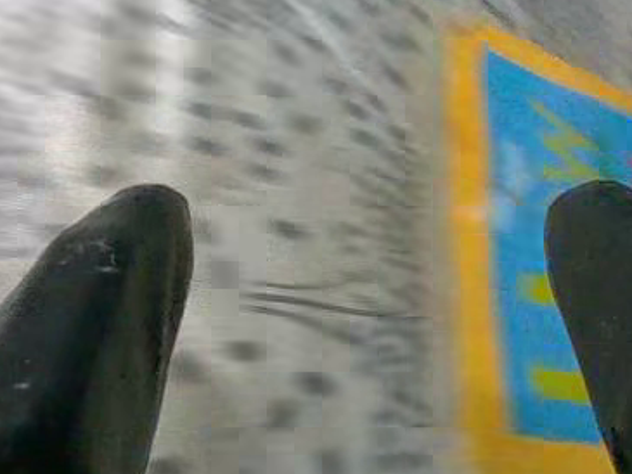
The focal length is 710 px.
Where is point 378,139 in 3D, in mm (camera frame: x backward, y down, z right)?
(-192, -27, 17)

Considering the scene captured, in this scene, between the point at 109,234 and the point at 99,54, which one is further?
the point at 99,54

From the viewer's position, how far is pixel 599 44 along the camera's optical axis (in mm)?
258

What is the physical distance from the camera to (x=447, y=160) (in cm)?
19.9

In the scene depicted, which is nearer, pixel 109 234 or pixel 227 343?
pixel 109 234

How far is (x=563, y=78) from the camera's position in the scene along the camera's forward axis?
0.236m

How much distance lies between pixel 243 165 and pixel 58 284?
0.104m

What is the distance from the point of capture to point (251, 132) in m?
0.177

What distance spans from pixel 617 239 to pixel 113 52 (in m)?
0.131

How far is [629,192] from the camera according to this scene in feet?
0.301

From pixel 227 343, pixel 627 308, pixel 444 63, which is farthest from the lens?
pixel 444 63

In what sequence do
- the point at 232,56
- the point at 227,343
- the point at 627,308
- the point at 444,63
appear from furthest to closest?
the point at 444,63
the point at 232,56
the point at 227,343
the point at 627,308

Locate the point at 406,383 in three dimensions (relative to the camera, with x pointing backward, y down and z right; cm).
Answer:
(-16.6, 3.4, 2.1)

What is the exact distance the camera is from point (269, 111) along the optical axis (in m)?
0.181

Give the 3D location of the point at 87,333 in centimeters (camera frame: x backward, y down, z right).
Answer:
(-6.5, 0.9, -2.1)

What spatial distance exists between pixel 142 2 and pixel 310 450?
4.66 inches

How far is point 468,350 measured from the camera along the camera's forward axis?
6.91 inches

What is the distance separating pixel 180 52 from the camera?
7.00 inches

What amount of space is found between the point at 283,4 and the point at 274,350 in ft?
0.333

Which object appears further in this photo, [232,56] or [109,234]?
[232,56]

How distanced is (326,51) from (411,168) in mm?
42

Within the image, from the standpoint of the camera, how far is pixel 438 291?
0.179 meters

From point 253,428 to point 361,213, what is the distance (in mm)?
61
